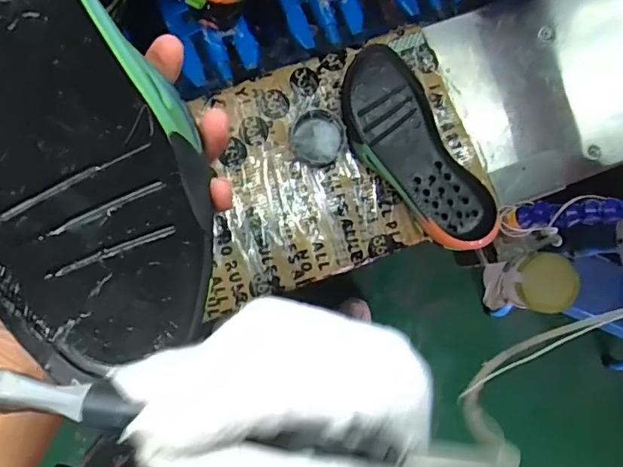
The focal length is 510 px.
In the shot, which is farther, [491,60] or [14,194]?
[491,60]

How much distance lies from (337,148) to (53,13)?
41.5 centimetres

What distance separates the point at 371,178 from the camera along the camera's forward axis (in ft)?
1.938

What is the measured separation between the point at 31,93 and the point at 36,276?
7.8 centimetres

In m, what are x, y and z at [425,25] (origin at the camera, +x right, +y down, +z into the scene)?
(0.137, -0.250, 0.614)

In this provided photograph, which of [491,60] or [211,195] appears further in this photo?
[491,60]

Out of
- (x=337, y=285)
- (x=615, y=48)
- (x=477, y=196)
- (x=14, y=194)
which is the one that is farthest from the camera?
(x=337, y=285)

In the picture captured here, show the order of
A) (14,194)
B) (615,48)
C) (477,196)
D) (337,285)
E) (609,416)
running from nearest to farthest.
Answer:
(14,194) < (477,196) < (615,48) < (337,285) < (609,416)

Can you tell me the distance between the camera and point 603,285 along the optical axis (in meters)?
0.979

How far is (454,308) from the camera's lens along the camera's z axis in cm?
132.7

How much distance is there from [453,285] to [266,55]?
31.27 inches

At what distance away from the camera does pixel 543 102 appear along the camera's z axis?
0.627 meters

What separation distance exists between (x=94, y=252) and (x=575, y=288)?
1.922 ft

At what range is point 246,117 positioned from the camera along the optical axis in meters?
0.581

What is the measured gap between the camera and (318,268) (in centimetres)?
57.7

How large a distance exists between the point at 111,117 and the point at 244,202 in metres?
0.369

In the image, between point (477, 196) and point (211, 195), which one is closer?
point (211, 195)

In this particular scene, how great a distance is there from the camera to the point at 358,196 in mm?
587

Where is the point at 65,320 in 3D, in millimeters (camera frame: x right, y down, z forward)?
(-112, 40, 231)

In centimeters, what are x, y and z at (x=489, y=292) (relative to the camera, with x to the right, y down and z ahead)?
(23.7, 7.9, 67.8)

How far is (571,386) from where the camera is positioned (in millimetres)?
1605

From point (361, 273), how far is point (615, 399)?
0.819m

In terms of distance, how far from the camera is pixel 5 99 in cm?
19.8
